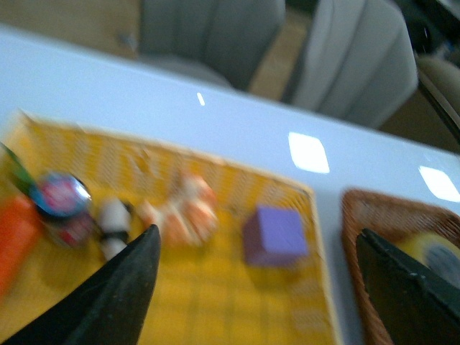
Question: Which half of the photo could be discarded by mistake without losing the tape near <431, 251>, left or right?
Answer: left

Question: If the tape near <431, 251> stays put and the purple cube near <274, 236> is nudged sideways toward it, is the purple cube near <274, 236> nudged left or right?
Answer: right

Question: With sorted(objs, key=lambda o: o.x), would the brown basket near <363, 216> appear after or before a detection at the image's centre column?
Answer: after

